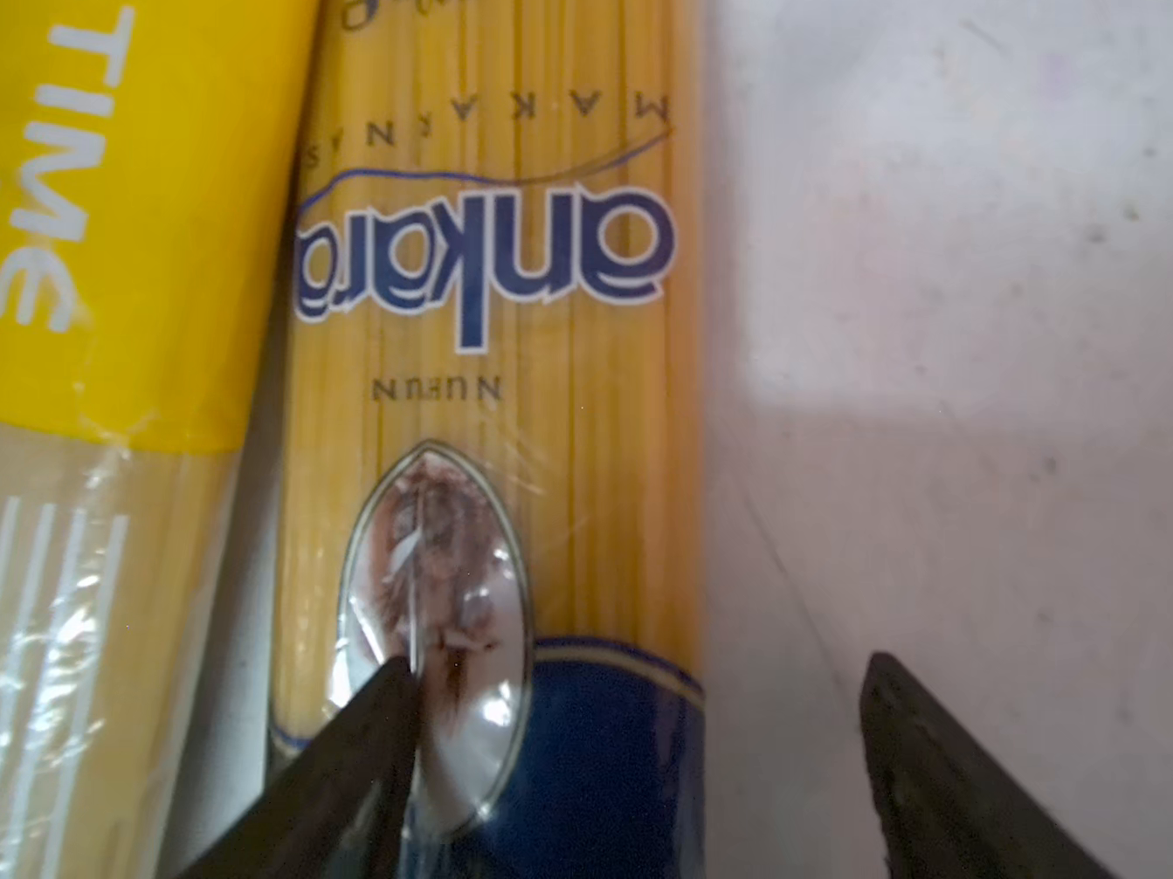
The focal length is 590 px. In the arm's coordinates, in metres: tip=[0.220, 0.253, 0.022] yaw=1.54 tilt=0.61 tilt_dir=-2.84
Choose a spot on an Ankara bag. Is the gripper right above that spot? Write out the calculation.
Ankara bag: pixel (498, 240)
Spot straight below the gripper: (640, 689)
Gap right in the image ≈ -0.021 m
Gap up in the image ≈ 0.067 m
Image right, in the arm's axes = (cos(yaw), sin(yaw)) = (cos(1.54), sin(1.54)) = (0.031, 1.000)
Image up, in the arm's axes = (-sin(yaw), cos(yaw)) = (-1.000, 0.031)
Move = gap right × image right + gap up × image up = -0.021 × (0.031, 1.000) + 0.067 × (-1.000, 0.031) = (-0.068, -0.019) m
New position = tip + move = (0.220, 0.253) + (-0.068, -0.019) = (0.152, 0.234) m
Length of the move = √((-0.068)² + (-0.019)²) = 0.071 m
Lined up (within 0.02 m)? 0.071 ≥ 0.02, so no
